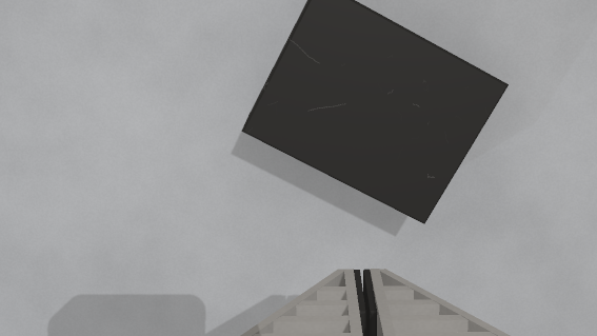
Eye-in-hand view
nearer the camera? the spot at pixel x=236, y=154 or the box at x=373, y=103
the box at x=373, y=103
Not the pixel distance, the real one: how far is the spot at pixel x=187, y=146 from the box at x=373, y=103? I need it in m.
0.078 m
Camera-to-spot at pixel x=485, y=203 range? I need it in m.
0.263 m
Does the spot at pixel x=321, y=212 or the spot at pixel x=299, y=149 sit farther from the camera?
the spot at pixel x=321, y=212
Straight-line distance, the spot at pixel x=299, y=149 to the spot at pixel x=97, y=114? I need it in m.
0.084 m
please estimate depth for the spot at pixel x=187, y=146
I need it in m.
0.258 m
